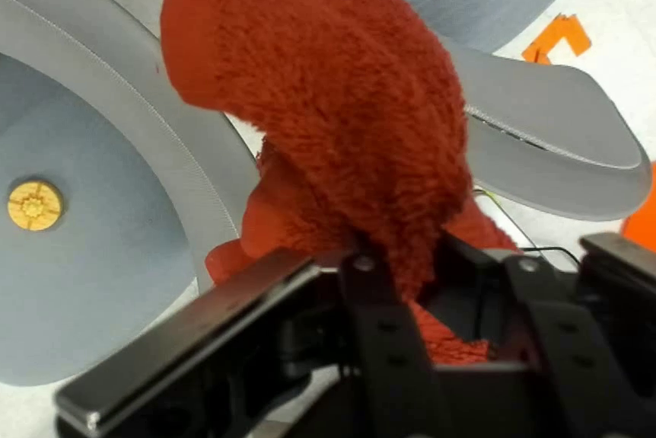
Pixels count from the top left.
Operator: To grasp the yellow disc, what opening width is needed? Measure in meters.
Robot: around 0.074 metres
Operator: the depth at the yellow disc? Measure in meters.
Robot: around 0.791 metres
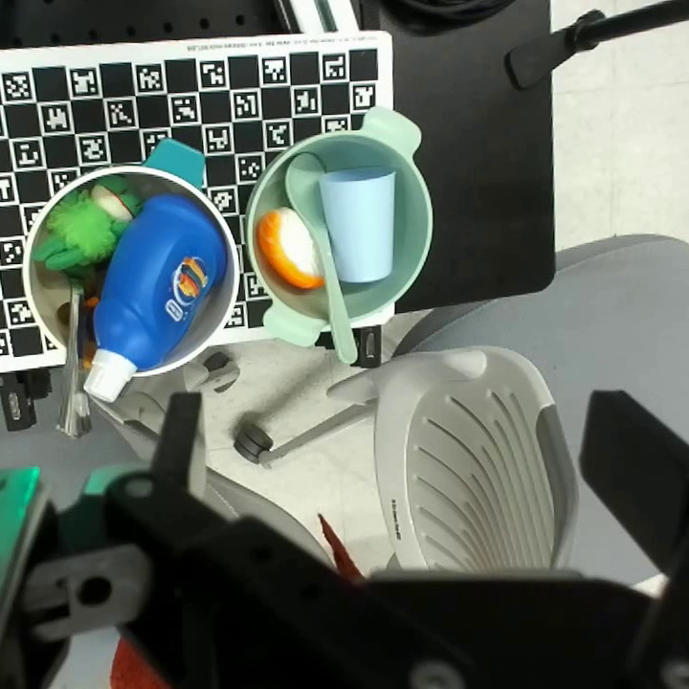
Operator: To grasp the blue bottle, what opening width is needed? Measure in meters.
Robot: around 0.066 metres
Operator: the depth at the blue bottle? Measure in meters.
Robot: around 0.463 metres
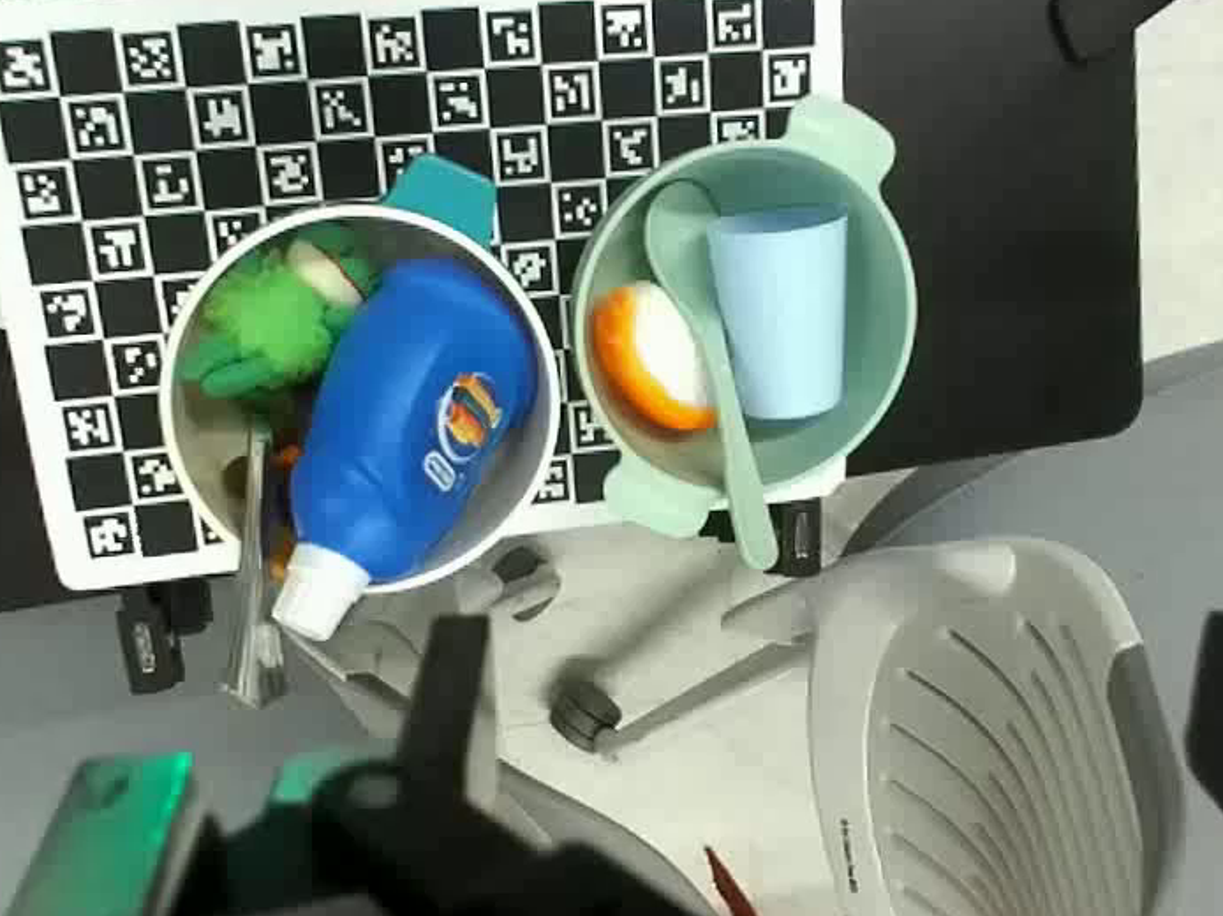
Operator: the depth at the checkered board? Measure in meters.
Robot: around 0.496 metres
